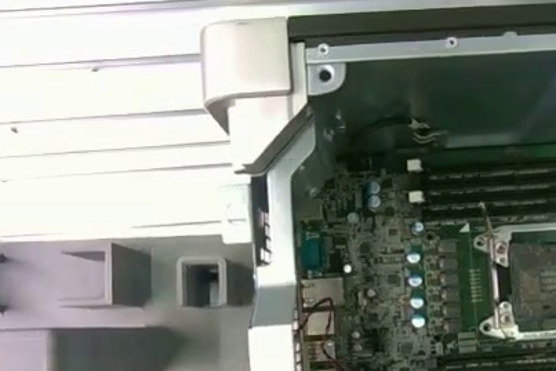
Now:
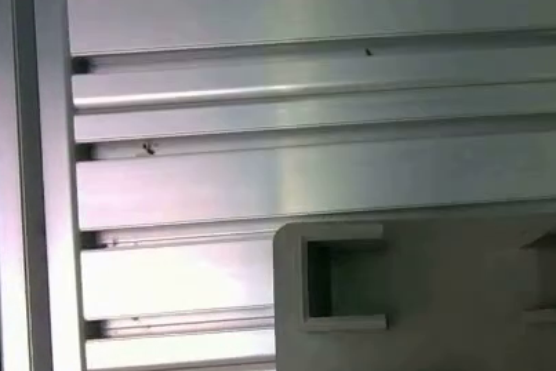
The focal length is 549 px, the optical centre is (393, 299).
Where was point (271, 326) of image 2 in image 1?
out of view
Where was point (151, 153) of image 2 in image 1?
out of view
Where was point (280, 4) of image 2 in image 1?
out of view
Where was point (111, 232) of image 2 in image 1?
out of view
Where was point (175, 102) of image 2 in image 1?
out of view
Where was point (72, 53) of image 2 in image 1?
out of view
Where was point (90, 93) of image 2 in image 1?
out of view
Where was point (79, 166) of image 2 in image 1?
out of view
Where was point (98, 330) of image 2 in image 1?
out of view
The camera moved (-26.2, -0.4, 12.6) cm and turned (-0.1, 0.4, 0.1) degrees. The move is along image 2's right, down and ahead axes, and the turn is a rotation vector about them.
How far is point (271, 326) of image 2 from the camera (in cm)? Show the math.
In image 1: out of view, so can't triangulate
Depth ~ 24.0 cm
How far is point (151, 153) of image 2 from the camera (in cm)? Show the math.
In image 1: out of view, so can't triangulate
Depth ~ 24.4 cm
